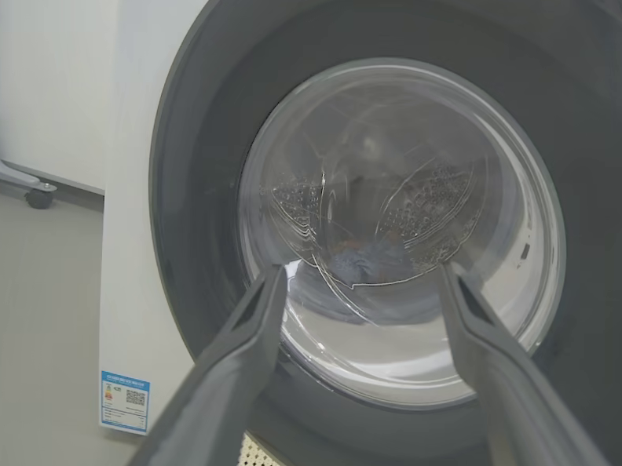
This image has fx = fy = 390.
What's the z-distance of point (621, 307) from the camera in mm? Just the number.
232
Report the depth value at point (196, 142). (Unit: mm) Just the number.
364
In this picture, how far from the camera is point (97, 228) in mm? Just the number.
1087
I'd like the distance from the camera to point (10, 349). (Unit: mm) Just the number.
688
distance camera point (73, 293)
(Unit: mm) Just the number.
848
